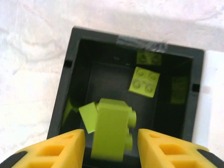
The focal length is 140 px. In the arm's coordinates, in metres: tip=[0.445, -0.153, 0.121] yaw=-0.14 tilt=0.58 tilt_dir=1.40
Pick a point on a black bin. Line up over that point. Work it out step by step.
Black bin: pixel (66, 102)
Where the gripper would land: (111, 136)
Gap right in the picture ≈ -0.039 m
Gap up in the picture ≈ 0.024 m
Picture right, in the arm's axes = (cos(yaw), sin(yaw)) = (cos(-0.14), sin(-0.14)) = (0.990, -0.140)
Picture up, in the arm's axes = (-sin(yaw), cos(yaw)) = (0.140, 0.990)
Move = gap right × picture right + gap up × picture up = -0.039 × (0.990, -0.140) + 0.024 × (0.140, 0.990) = (-0.035, 0.029) m
Target = tip + move = (0.445, -0.153) + (-0.035, 0.029) = (0.410, -0.124) m
Distance to move = √((-0.035)² + 0.029²) = 0.045 m
Lined up before moving (within 0.02 m)? 0.045 ≥ 0.02, so no
